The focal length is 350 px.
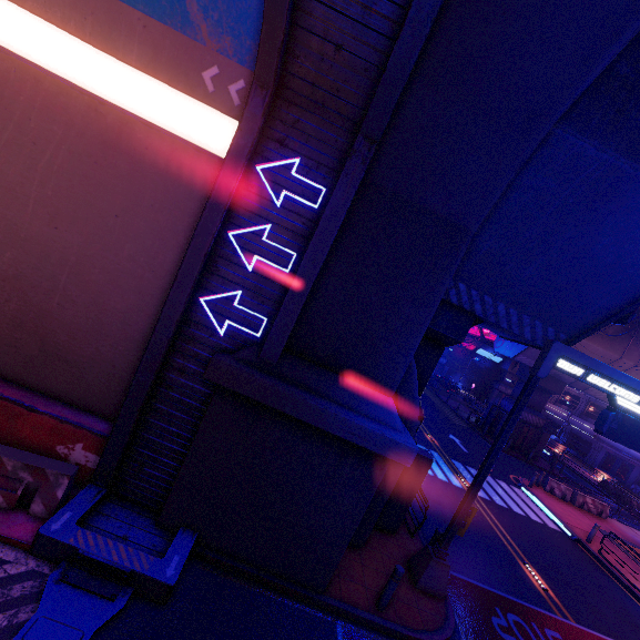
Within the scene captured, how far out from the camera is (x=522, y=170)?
7.52 meters

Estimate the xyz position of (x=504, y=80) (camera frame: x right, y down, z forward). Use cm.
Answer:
(298, -387, 581)

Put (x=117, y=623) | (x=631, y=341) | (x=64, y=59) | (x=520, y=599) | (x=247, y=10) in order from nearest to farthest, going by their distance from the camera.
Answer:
(x=117, y=623) < (x=247, y=10) < (x=64, y=59) < (x=520, y=599) < (x=631, y=341)

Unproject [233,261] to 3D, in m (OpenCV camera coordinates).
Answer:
(-1.75, -1.18, 7.21)

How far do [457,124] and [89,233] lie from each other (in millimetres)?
7613

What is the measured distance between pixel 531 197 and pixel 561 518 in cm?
2010

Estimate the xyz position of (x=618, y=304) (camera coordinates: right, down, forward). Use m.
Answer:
(7.62, -0.39, 9.08)

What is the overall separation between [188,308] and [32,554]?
4922 mm

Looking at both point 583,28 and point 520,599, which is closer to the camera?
point 583,28

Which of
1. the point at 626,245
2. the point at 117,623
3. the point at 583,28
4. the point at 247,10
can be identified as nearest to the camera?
the point at 583,28

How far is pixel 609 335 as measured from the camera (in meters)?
25.1

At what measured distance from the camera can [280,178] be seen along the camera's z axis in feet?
23.2

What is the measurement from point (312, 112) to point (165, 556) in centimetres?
879

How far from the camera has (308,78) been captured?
6.45m

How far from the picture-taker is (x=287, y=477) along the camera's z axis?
288 inches

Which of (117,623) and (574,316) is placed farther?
(574,316)

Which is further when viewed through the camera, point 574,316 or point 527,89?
point 574,316

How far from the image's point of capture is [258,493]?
289 inches

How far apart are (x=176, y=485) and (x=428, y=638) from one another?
649 cm

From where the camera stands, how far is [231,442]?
23.7 feet

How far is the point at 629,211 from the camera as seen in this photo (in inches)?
295

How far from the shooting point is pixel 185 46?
667cm

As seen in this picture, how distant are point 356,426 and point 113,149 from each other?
7504 millimetres
